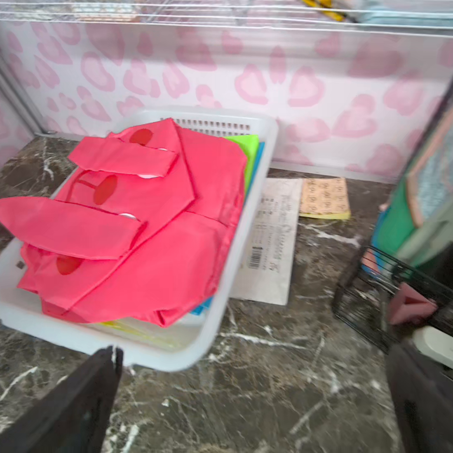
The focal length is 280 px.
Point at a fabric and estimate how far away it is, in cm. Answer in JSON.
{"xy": [151, 283], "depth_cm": 27.2}
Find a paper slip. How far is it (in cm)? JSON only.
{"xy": [261, 283], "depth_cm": 36.6}
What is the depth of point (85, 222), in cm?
32.9
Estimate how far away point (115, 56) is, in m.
0.503
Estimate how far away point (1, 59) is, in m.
0.580
